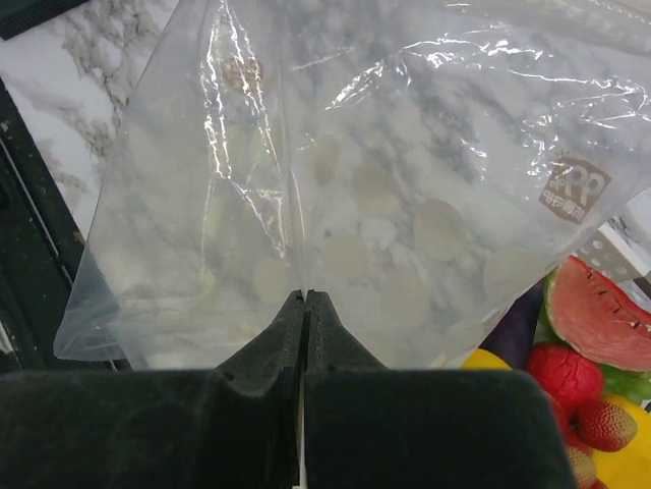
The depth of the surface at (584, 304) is 32 cm.
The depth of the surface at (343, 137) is 44 cm.
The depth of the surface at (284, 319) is 11 cm.
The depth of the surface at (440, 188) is 43 cm.
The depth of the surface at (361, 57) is 47 cm.
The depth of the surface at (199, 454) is 3 cm.
